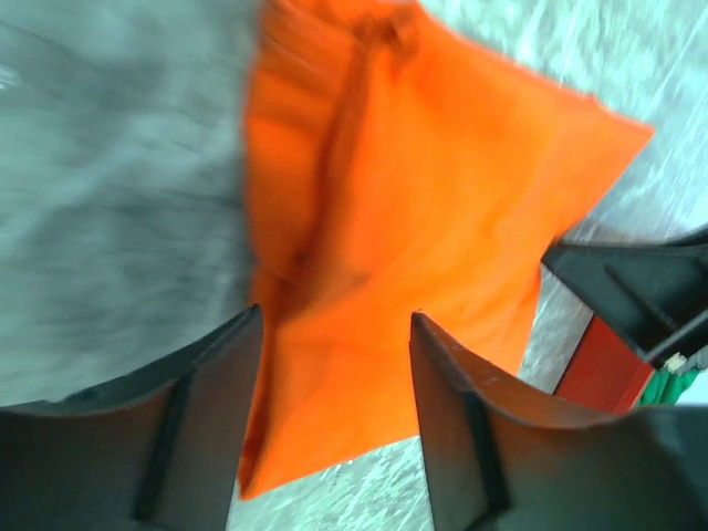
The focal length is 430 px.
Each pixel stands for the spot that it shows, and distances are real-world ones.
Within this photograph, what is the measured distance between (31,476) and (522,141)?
180 mm

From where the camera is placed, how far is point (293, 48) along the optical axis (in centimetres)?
12.3

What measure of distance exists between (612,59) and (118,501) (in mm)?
339

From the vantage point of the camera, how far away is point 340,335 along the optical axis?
177mm

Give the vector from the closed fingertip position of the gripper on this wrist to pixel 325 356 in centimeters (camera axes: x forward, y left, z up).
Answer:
(2.7, 0.5, -1.8)

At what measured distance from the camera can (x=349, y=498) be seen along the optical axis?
293 millimetres

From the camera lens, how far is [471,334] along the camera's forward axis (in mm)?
239

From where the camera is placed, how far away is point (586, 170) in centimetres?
23.6

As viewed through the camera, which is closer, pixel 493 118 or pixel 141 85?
pixel 141 85

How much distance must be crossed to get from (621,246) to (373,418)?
0.177m

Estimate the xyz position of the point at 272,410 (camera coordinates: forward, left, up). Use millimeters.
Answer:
(166, 31, -55)

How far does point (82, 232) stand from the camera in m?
0.121

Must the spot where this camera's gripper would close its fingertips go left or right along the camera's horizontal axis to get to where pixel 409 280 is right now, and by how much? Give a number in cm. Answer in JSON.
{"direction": "right", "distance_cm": 3.0}

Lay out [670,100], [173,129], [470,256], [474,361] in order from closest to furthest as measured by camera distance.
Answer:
[474,361]
[173,129]
[470,256]
[670,100]

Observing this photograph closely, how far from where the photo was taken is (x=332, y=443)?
0.192m

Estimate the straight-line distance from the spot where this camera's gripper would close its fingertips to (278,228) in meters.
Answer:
0.038

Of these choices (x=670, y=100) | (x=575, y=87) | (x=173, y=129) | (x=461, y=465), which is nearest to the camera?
(x=461, y=465)

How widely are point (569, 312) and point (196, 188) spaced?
0.405m

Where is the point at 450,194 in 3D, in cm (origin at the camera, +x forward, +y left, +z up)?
(17.3, -3.9, 3.0)

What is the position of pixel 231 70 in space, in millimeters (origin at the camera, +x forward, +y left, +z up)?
(129, 36, 59)

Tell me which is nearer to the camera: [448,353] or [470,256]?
[448,353]

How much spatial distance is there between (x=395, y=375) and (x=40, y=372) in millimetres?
140

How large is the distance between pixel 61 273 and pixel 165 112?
5.5cm

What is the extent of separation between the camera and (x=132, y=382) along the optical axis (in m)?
0.083

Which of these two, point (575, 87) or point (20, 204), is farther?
point (575, 87)

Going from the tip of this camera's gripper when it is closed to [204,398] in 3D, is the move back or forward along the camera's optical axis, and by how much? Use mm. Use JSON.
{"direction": "back", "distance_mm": 57}

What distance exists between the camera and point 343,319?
17.4 centimetres
